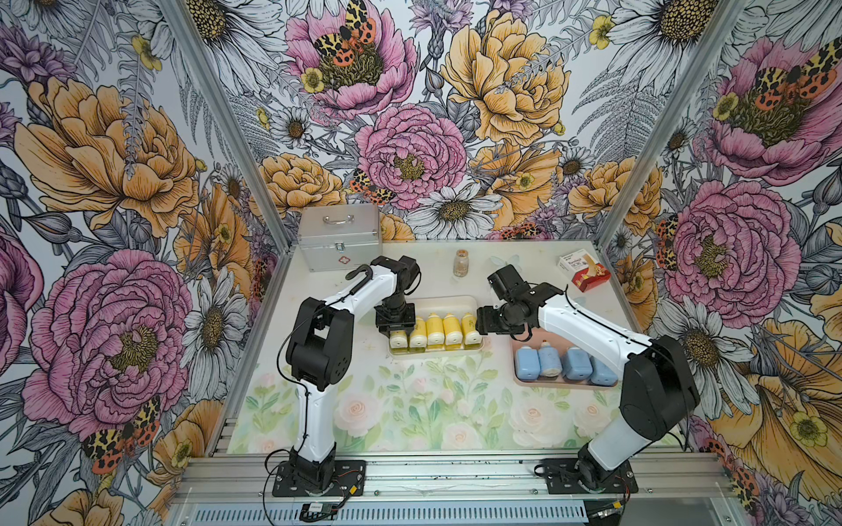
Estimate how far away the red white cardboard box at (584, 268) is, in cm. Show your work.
Edges: (571, 251), (597, 286)
Physical size ≈ 14.5 cm
Apparent size = √((597 − 571)² + (286 − 251)²) = 44 px
Focal length ≈ 330 px
Depth = focal length × physical size / apparent size = 330 × 14.5 / 44 = 108.8 cm
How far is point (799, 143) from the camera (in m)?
0.60
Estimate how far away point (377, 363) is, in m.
0.94
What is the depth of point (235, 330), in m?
0.97
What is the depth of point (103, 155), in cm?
57.4
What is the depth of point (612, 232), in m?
1.21
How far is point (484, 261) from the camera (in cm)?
117.3
